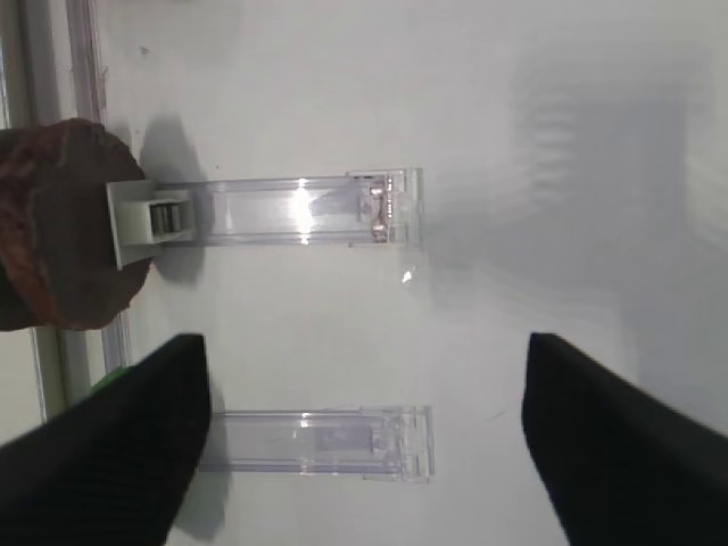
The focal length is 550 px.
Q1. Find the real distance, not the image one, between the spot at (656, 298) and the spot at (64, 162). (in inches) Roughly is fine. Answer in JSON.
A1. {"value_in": 11}

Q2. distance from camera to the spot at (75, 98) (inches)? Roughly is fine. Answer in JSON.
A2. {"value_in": 12}

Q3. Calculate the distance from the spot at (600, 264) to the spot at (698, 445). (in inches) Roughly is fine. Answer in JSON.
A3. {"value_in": 8}

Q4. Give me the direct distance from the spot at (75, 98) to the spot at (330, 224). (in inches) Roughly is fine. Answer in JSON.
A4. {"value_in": 6}

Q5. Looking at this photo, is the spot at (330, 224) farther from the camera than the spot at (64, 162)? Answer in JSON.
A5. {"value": true}

